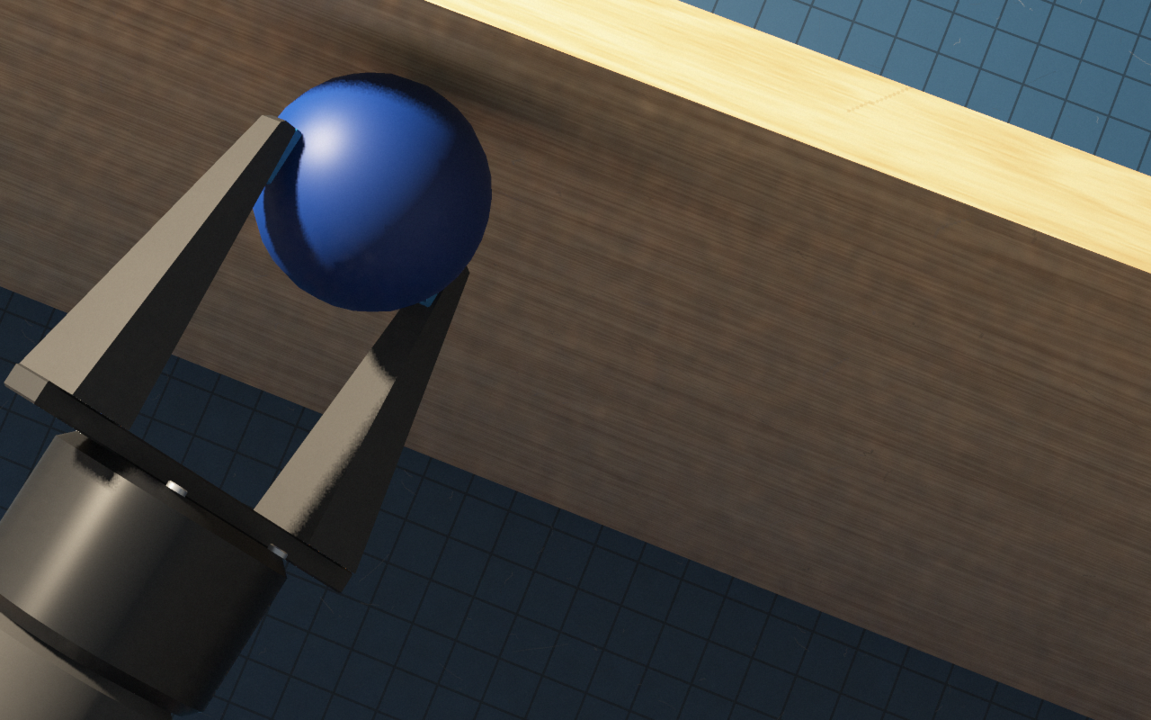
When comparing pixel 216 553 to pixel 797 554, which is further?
pixel 797 554

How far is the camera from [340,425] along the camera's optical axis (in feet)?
2.00

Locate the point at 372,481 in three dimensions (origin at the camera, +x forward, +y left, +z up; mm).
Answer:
(607, 49, -29)

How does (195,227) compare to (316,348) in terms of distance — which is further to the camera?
(316,348)

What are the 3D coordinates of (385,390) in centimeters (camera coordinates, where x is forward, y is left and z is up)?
(60.7, 4.6, -0.7)

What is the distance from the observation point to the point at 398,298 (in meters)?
0.58

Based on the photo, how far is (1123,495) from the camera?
758 millimetres

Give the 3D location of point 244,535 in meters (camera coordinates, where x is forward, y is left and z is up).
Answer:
(0.569, 0.075, -0.040)

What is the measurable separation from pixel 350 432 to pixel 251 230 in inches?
12.51

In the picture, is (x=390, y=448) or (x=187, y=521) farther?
(x=390, y=448)

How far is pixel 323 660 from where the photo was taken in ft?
4.44

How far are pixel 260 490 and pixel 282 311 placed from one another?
1.039 feet

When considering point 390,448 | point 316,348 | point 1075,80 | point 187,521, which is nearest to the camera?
point 187,521

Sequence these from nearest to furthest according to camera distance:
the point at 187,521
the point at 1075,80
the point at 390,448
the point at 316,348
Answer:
the point at 187,521, the point at 390,448, the point at 316,348, the point at 1075,80

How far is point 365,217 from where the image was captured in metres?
0.57

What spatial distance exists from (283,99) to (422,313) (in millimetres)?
109

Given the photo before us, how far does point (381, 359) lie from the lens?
0.61m

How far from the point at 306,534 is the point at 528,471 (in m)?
0.67

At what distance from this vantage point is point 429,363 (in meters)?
0.61

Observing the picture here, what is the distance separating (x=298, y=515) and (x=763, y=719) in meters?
0.77

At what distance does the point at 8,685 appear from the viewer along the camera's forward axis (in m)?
0.55

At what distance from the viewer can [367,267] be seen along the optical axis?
57.4 centimetres

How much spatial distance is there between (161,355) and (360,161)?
62 mm
